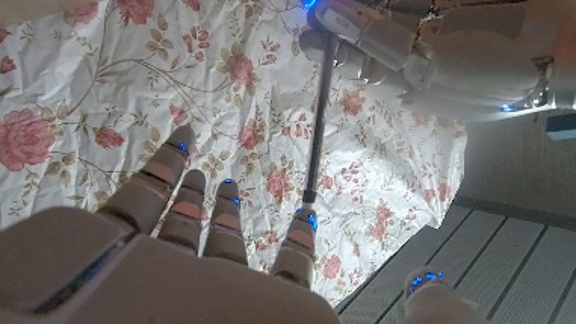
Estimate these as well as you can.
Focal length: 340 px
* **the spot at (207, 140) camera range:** 0.654 meters.
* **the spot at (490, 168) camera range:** 2.166 meters.
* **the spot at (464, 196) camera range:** 2.387 meters.
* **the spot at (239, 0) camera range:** 0.670 meters.
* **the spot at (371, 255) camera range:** 1.010 meters.
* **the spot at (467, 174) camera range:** 2.296 meters.
